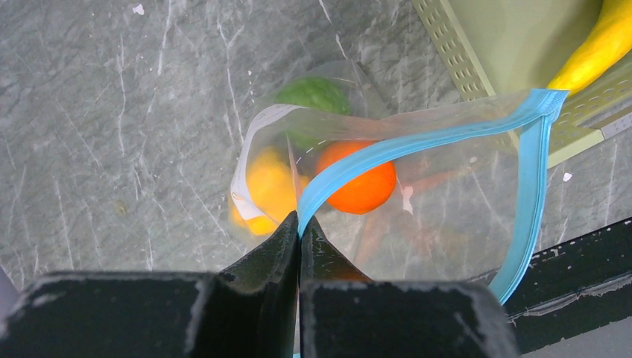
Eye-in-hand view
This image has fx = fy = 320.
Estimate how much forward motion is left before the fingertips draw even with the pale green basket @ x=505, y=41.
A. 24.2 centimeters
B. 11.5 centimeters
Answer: A
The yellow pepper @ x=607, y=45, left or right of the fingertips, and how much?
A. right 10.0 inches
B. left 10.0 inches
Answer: A
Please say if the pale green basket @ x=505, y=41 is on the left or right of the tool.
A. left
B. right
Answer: B
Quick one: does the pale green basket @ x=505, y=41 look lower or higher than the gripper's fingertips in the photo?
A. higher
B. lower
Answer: A
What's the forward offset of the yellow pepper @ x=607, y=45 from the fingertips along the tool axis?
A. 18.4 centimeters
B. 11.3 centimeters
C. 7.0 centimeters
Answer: A
